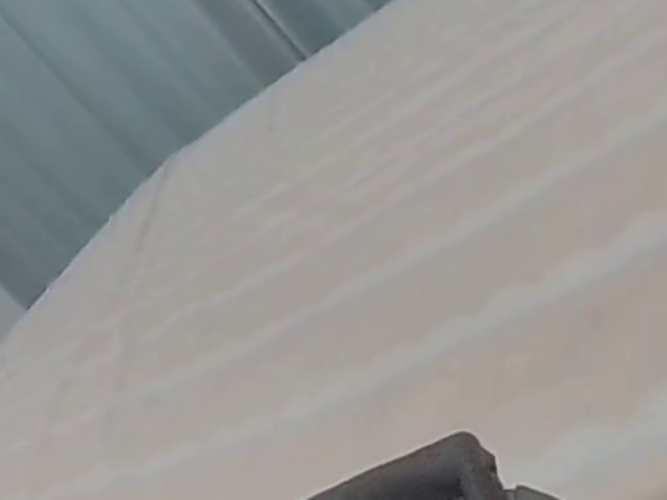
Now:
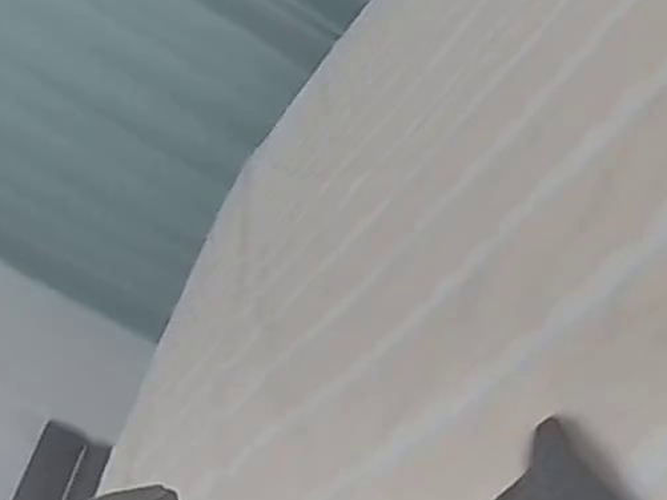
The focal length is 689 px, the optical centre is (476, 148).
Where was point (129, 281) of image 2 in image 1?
[20, 242]
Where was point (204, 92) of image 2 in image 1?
[154, 73]
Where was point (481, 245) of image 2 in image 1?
[405, 351]
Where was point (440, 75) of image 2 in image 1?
[404, 131]
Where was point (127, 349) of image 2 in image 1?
out of view
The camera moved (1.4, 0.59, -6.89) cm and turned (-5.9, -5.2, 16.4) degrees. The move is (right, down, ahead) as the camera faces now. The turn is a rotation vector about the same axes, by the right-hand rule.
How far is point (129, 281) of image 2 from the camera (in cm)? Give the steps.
Same point in image 1: (20, 242)
Lens distortion: too large to triangulate
Estimated depth ≈ 228.1 cm
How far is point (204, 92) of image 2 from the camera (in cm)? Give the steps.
Same point in image 1: (154, 73)
Lens distortion: too large to triangulate
Estimated depth ≈ 181.9 cm
